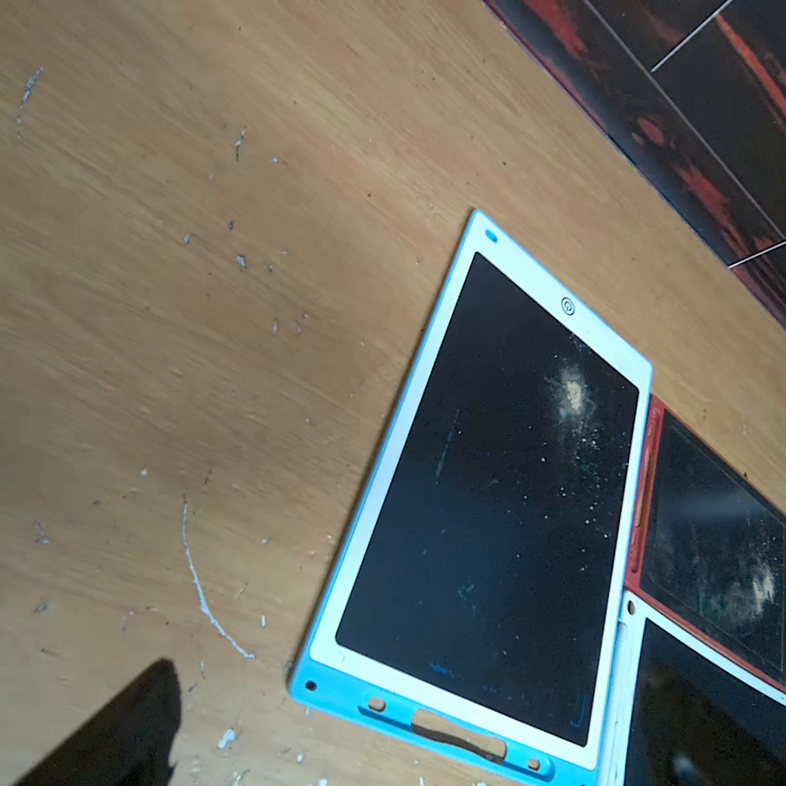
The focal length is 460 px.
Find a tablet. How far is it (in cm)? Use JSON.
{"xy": [462, 627], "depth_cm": 24.1}
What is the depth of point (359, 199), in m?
0.27
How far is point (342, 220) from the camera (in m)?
0.26
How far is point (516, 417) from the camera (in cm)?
29.1
